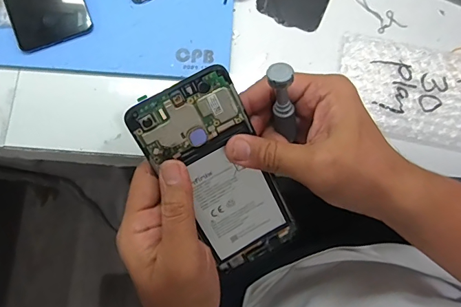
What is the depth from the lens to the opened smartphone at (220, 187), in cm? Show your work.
Opposite edges: (170, 87), (255, 258)
Actual size across the view ≈ 14.1 cm
Apparent size = √((255 - 170)² + (258 - 87)²) = 191 px
Focal length ≈ 400 px
Distance from the camera = focal length × actual size / apparent size = 400 × 14.1 / 191 = 29.5 cm
